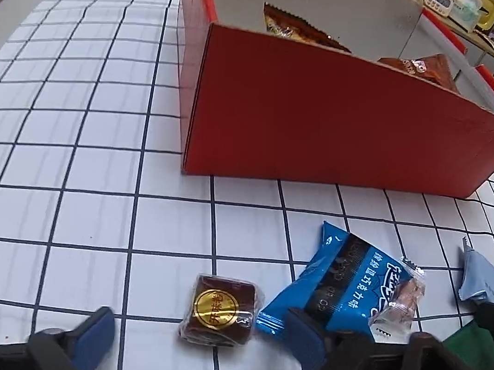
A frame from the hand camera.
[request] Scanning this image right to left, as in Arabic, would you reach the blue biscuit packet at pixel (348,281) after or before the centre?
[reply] before
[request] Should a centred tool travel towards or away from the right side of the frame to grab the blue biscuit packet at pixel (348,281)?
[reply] towards
